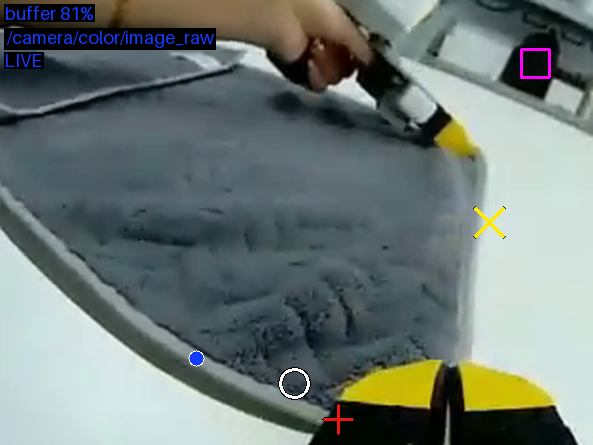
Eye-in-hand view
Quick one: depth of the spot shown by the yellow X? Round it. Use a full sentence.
The distance between the camera and the spot shown by the yellow X comes out to 24 cm.

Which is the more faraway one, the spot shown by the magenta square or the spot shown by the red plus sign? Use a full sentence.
From the camera's viewpoint, the farther of the spot shown by the magenta square and the spot shown by the red plus sign is the spot shown by the magenta square.

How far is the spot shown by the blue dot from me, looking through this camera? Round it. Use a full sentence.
From the viewpoint of this photo, the spot shown by the blue dot is 11 cm away.

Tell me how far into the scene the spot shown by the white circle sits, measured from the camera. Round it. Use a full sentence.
As far as I can tell, the spot shown by the white circle is 11 cm from the camera.

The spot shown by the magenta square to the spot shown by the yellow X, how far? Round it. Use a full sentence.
distance from the spot shown by the magenta square to the spot shown by the yellow X is roughly 233 cm

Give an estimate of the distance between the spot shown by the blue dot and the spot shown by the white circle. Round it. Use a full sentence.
Measured point to point, the spot shown by the blue dot and the spot shown by the white circle are 3 cm apart.

